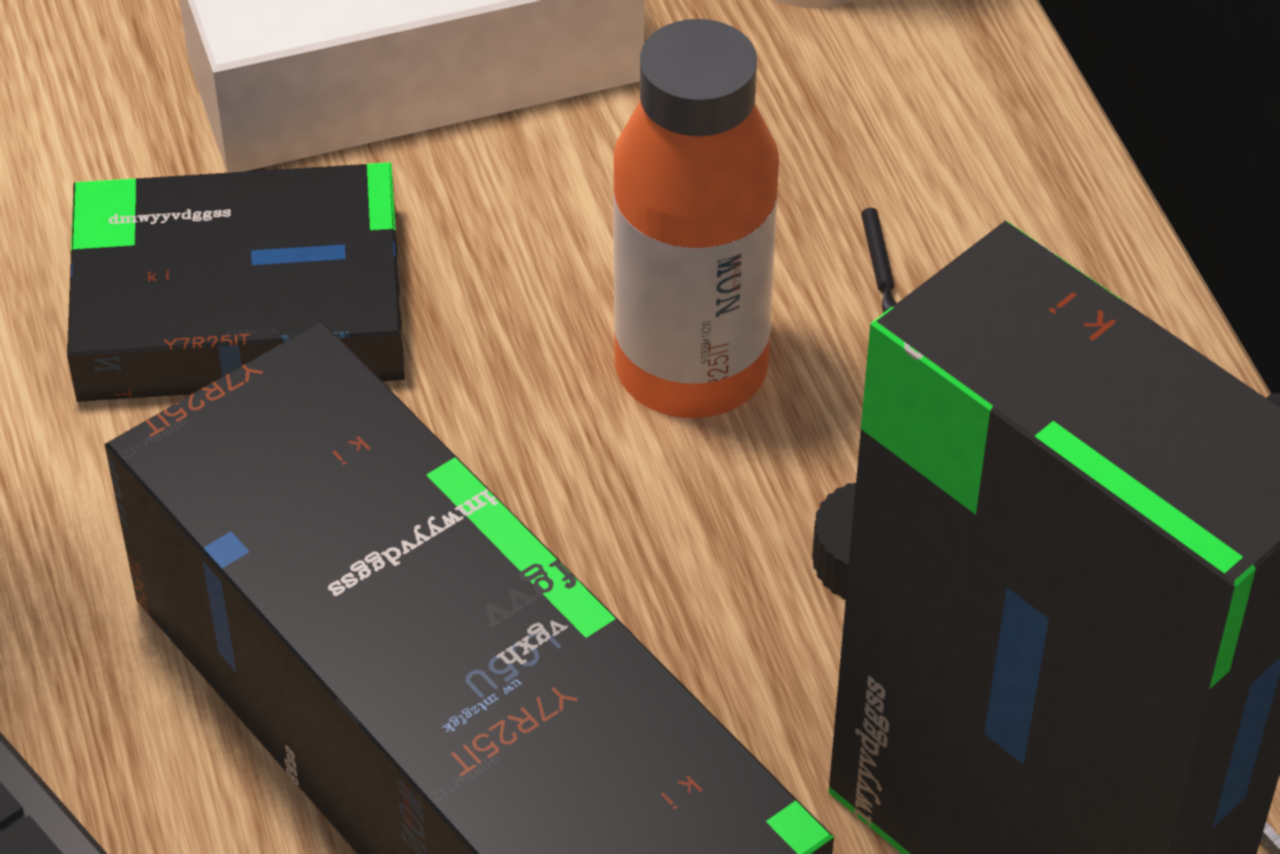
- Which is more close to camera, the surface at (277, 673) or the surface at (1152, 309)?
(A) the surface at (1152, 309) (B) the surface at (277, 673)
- B
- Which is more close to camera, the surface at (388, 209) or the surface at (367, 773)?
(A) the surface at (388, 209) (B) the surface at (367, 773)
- B
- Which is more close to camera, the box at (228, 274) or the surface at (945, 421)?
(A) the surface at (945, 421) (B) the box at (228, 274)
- A
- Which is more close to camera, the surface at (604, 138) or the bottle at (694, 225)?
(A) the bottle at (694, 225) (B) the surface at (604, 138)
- A
